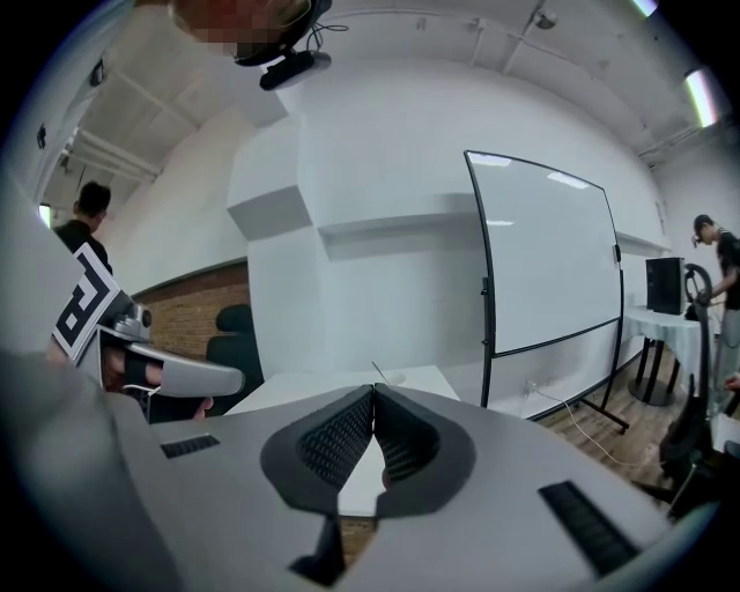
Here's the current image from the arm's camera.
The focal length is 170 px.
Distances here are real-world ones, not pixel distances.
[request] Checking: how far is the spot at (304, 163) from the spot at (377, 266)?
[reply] 63cm.
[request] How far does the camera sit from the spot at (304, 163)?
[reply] 68cm.
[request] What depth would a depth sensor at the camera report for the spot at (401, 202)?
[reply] 78cm.
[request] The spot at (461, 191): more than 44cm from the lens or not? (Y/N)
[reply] Y.
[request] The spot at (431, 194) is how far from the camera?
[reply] 77cm.
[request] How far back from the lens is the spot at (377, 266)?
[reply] 94cm.
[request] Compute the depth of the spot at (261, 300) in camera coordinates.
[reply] 80cm.
